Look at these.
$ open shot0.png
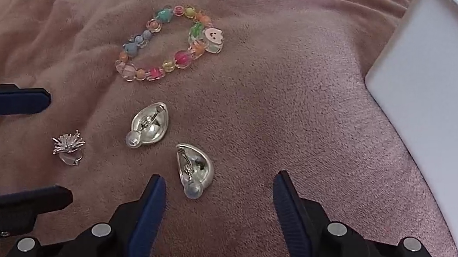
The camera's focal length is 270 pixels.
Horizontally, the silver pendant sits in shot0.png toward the left.
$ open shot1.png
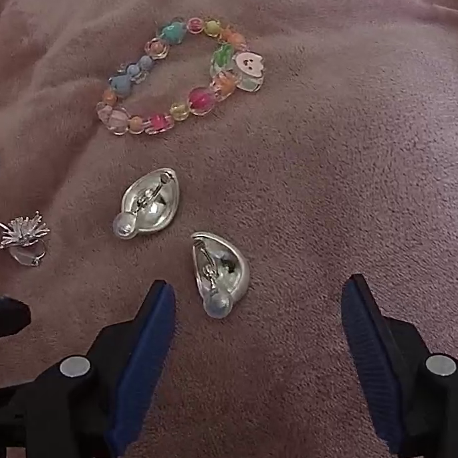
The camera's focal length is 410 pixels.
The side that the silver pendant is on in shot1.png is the left.
